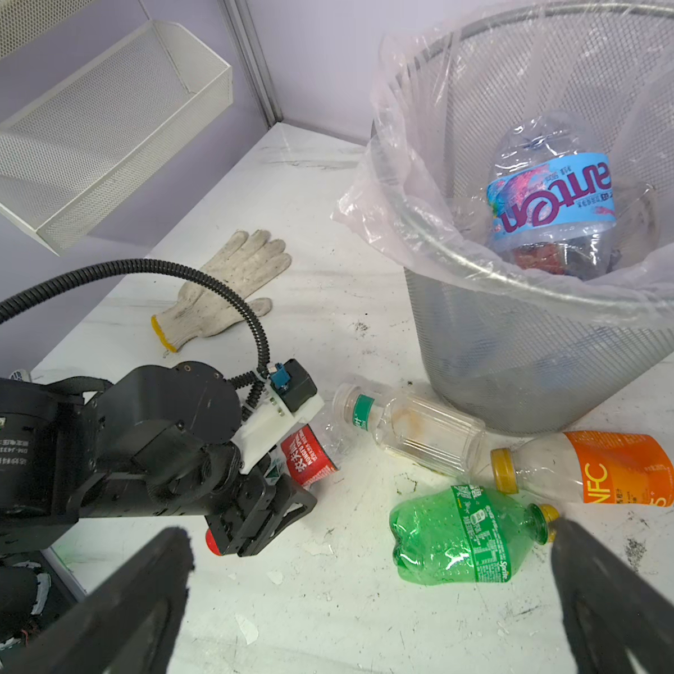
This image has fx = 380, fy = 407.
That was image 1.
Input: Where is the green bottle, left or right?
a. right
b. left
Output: a.
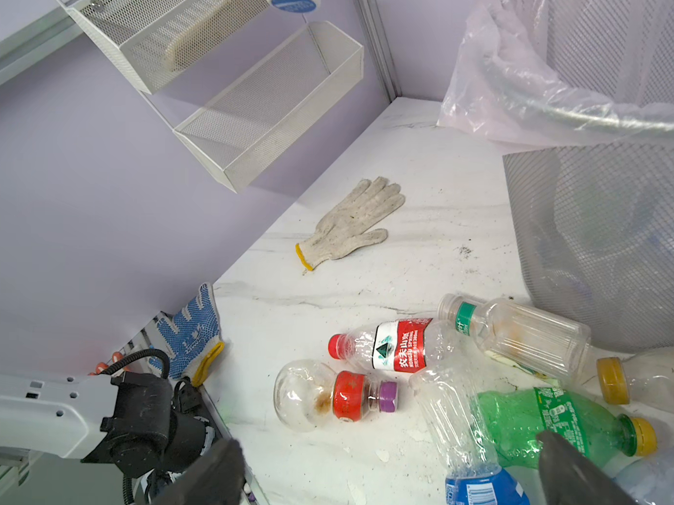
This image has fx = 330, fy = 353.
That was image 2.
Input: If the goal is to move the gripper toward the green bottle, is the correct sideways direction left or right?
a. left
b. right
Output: b.
